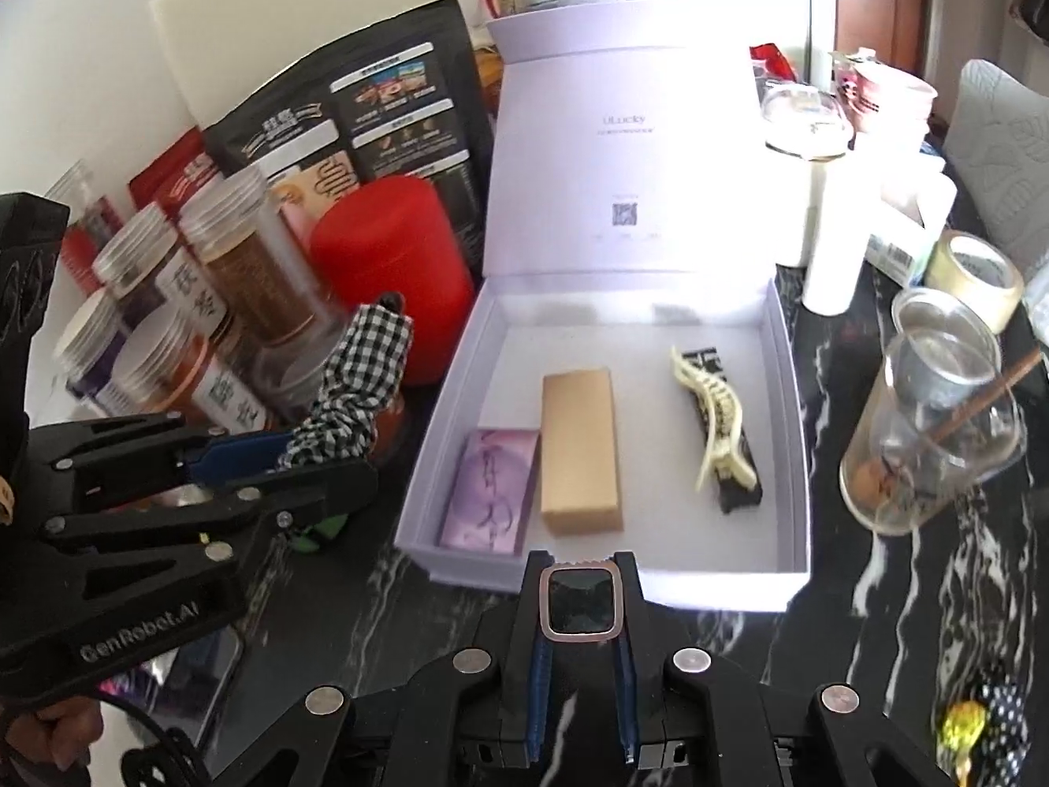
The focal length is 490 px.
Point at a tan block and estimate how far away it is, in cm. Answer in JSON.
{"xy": [578, 453], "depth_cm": 28.6}
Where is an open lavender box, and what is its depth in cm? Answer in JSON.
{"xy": [789, 453], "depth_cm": 26.9}
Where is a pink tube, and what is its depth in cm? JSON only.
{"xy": [578, 599], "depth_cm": 10.2}
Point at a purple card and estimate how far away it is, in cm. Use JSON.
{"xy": [489, 487], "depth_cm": 30.8}
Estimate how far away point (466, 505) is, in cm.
30.3
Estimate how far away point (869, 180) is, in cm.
27.0
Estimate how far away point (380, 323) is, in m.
0.16
